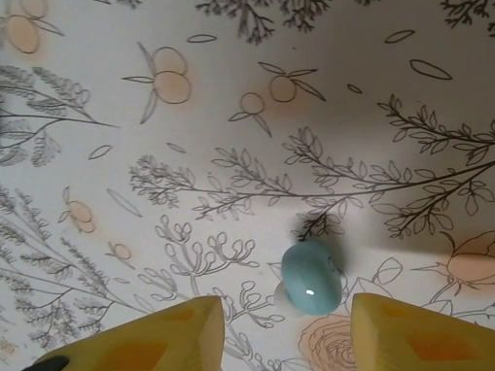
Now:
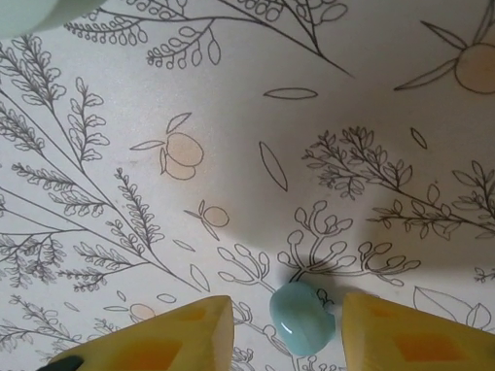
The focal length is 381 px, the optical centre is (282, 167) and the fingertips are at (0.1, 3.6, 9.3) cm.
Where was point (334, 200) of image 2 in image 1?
[168, 212]
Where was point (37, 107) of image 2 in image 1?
[10, 214]
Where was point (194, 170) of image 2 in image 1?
[92, 222]
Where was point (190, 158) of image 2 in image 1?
[86, 216]
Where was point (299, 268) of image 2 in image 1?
[189, 274]
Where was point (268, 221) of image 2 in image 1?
[148, 244]
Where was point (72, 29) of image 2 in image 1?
out of view
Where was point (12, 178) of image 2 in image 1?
[24, 265]
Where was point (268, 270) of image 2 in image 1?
[175, 283]
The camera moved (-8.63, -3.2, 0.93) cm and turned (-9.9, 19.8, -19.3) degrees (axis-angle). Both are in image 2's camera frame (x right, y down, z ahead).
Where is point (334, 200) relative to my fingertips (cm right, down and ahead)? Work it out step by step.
In image 1: (168, 212)
Lens distortion: small
Without the rotation = (168, 212) rotated by (9.9, -19.8, 19.3) degrees = (3, 75)
Disparity in x = 3 − 334 = -331 px
Pixels from centre = 3 − 282 = -279 px
Depth = (focal length × move right − pixels from centre × move ahead) / disparity = (381 × (-8.63) − (-279) × 0.93) / (-331) = (-3288.03 − (-259.47)) / (-331) = -3028.56 / (-331) = 9.1 cm
Right of the camera = (x − centre x) × depth / focal length = (334 − 282) × 9.1 / 381 = 1.2 cm
Down from the camera = (y − centre y) × depth / focal length = (200 − 167) × 9.1 / 381 = 0.8 cm
From the fingertips = (right, down, depth) − fingertips = (1.2, 0.8, 9.1) − (0.1, 3.6, 9.3) = (1.1, -2.8, -0.2) cm
If I closed now, would that point be between the fingertips? no
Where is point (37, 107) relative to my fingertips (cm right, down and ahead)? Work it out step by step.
In image 1: (10, 214)
Lens distortion: small
Without the rotation = (10, 214) rotated by (9.9, -19.8, 19.3) degrees = (-263, -9)
Disparity in x = -263 − 37 = -300 px
Pixels from centre = -263 − 282 = -545 px
Depth = (focal length × move right − pixels from centre × move ahead) / disparity = (381 × (-8.63) − (-545) × 0.93) / (-300) = (-3288.03 − (-506.85)) / (-300) = -2781.18 / (-300) = 9.3 cm
Right of the camera = (x − centre x) × depth / focal length = (37 − 282) × 9.3 / 381 = -6.0 cm
Down from the camera = (y − centre y) × depth / focal length = (107 − 167) × 9.3 / 381 = -1.5 cm
From the fingertips = (right, down, depth) − fingertips = (-6.0, -1.5, 9.3) − (0.1, 3.6, 9.3) = (-6.1, -5.1, 0.0) cm
If I closed now, would that point be between the fingertips? no
